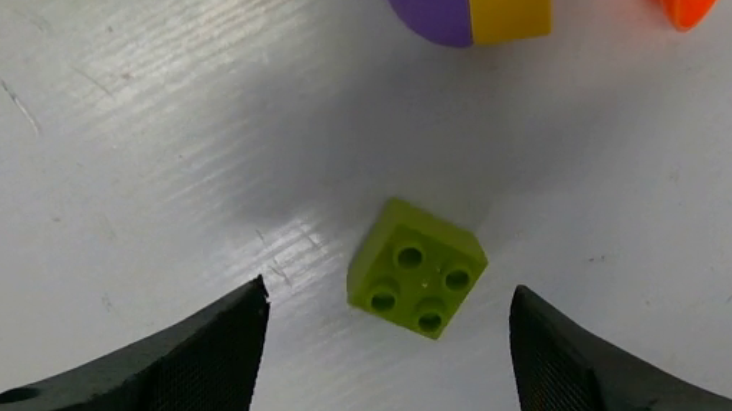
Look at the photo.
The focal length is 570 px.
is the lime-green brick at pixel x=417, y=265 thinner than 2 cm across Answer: no
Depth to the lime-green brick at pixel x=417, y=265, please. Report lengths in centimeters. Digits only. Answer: 16.5
